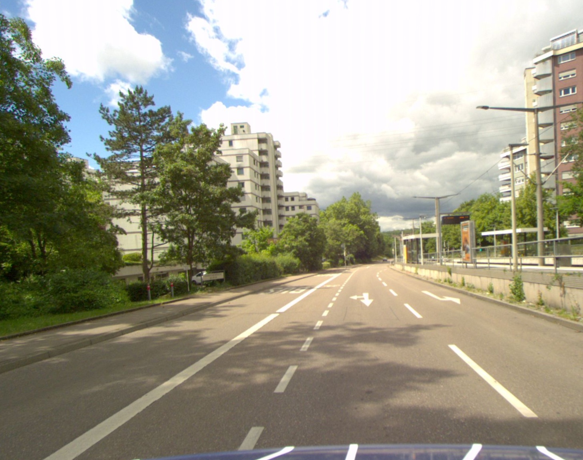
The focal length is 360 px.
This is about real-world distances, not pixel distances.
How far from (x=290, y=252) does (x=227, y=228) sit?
21.8m

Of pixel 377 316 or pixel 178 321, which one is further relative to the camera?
pixel 178 321

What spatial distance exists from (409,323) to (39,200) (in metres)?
16.0

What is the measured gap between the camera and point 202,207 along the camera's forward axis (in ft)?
78.0

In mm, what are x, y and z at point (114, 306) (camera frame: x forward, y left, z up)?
(14948, 6450, -2942)

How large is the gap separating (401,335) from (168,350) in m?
4.77

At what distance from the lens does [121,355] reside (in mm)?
7529

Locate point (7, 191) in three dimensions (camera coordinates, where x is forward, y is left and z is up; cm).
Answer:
(1732, 1119, 145)

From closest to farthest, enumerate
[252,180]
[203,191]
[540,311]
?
[540,311] < [203,191] < [252,180]

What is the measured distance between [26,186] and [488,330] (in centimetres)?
1785

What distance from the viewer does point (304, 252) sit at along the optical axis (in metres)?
43.8

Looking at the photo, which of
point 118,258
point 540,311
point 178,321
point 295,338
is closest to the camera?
point 295,338

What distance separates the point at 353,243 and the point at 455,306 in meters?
66.3

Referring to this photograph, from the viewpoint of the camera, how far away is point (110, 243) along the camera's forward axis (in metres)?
34.4

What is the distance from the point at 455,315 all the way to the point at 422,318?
3.28ft

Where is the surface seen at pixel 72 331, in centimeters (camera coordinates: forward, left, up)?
(1020, 539, -263)

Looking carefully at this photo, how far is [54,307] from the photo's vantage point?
47.4ft

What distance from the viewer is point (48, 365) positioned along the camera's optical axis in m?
7.09

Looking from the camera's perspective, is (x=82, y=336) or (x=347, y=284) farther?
(x=347, y=284)

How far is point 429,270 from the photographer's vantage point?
79.8 feet

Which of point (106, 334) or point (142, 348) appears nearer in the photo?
point (142, 348)

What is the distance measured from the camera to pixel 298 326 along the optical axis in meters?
9.42

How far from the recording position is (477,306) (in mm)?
10649
